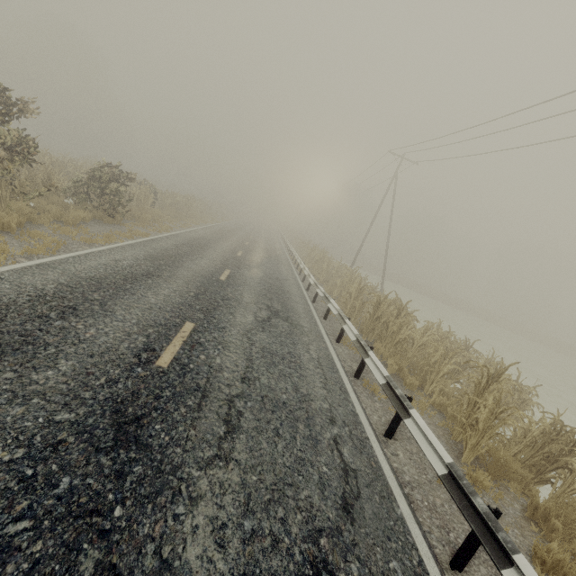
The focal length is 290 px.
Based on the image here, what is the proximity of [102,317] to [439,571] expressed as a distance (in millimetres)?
5798

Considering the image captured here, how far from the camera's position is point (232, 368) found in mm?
5020

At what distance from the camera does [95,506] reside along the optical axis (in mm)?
2342

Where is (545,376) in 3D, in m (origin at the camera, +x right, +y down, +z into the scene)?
(19.77, 6.80, 22.08)

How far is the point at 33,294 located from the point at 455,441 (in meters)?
8.63

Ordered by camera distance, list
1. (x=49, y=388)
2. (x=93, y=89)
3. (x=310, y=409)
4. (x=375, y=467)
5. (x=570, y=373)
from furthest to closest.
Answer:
(x=93, y=89) → (x=570, y=373) → (x=310, y=409) → (x=375, y=467) → (x=49, y=388)

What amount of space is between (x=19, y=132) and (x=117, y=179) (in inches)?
168

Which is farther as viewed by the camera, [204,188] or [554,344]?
[204,188]

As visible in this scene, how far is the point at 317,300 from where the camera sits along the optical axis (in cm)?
1390

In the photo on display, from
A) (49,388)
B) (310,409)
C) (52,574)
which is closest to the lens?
(52,574)

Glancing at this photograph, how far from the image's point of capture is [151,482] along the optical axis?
8.80 feet

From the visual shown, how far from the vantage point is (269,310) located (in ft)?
28.9

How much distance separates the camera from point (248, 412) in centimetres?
412

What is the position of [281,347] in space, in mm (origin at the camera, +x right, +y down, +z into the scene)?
(-156, 1382, 6652)

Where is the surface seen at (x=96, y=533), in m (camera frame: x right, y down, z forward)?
(-1.45, 1.86, 2.18)

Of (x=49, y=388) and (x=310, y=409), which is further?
(x=310, y=409)

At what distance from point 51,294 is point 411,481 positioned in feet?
22.3

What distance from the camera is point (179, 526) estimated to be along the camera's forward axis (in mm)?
2436

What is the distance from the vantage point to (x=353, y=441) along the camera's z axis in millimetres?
4523

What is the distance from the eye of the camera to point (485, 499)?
15.5ft

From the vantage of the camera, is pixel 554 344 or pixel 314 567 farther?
pixel 554 344
